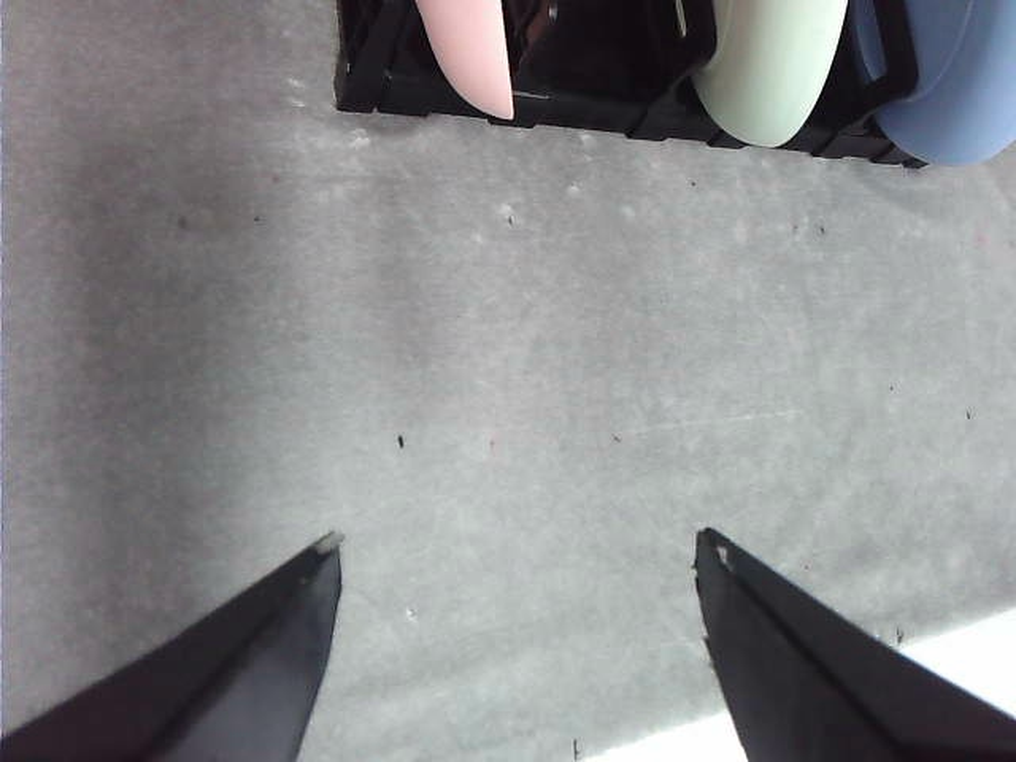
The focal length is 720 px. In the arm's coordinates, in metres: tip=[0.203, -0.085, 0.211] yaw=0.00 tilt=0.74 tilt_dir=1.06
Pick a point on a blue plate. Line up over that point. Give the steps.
Blue plate: at (958, 119)
Where the gripper would land: (328, 570)
Error right in the picture ≈ 0.292 m
Error up in the picture ≈ 0.229 m
Picture right, in the arm's axes = (cos(yaw), sin(yaw)) = (cos(0.00), sin(0.00)) = (1.000, 0.000)
Picture up, in the arm's axes = (-sin(yaw), cos(yaw)) = (0.000, 1.000)
Move = error right · picture right + error up · picture up = 0.292 · (1.000, 0.000) + 0.229 · (0.000, 1.000) = (0.292, 0.229) m
New position = tip + move = (0.203, -0.085) + (0.292, 0.229) = (0.495, 0.144) m
Length of the move = √(0.292² + 0.229²) = 0.371 m
Lined up already (within 0.02 m)? 0.371 ≥ 0.02, so no
